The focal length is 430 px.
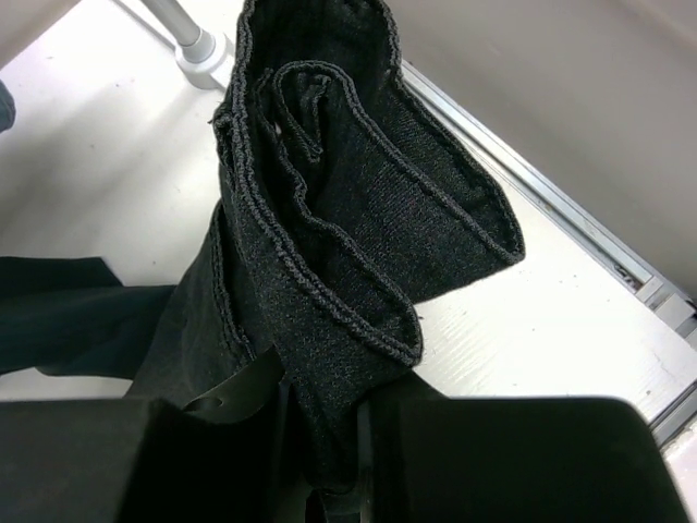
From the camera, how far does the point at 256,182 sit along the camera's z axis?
91mm

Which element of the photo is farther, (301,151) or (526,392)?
(526,392)

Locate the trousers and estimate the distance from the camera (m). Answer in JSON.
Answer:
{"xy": [359, 218], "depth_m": 0.102}

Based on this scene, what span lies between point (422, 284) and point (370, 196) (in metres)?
0.024

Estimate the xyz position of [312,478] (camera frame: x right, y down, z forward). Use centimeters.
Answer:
(-0.9, 4.8, 9.6)

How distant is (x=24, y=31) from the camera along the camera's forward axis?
492mm

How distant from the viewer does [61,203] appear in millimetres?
441

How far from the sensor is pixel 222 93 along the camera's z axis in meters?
0.442

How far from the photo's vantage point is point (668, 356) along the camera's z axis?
12.72 inches

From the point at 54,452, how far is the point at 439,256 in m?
0.079

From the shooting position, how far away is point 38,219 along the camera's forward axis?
1.447 ft

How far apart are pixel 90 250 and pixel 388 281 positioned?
42.5 cm

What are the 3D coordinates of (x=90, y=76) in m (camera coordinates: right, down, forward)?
(-0.288, -0.208, 0.471)

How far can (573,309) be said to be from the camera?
341mm

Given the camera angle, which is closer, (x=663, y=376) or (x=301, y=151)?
(x=301, y=151)

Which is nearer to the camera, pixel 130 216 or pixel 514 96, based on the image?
pixel 514 96

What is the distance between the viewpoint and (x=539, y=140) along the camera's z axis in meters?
0.370

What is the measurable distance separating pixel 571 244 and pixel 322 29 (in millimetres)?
307
